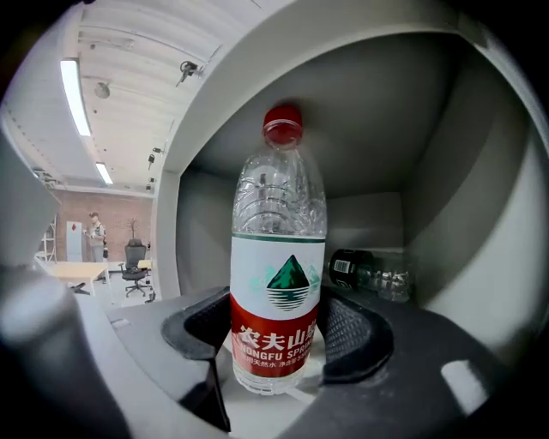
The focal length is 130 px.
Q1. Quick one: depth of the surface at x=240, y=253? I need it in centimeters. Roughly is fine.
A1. 8 centimeters

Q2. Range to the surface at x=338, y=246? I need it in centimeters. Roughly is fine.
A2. 34 centimeters

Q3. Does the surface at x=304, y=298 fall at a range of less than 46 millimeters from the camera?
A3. No

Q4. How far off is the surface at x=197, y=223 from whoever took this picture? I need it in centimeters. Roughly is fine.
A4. 18 centimeters

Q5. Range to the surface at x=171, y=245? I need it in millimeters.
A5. 131 millimeters

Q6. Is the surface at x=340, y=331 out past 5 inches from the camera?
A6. No

